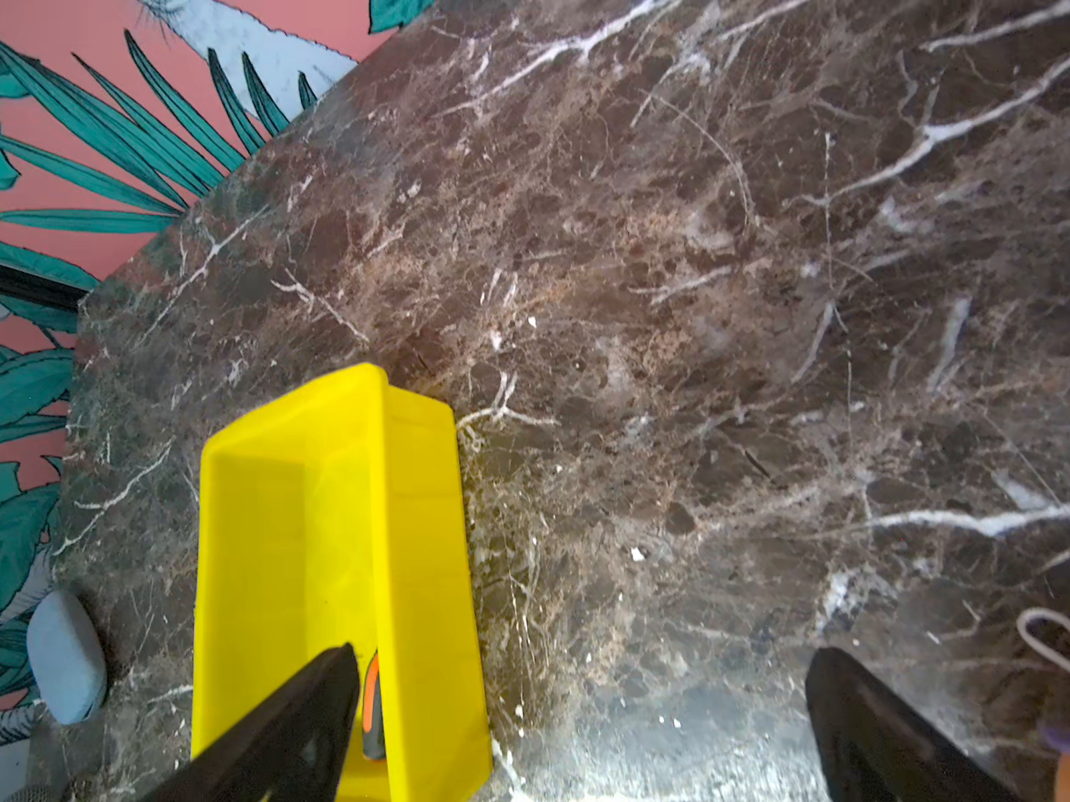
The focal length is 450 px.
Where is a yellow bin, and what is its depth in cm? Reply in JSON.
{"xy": [332, 502], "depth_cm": 35.7}
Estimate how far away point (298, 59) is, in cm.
47.2
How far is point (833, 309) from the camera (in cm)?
22.6
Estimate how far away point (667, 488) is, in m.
0.248
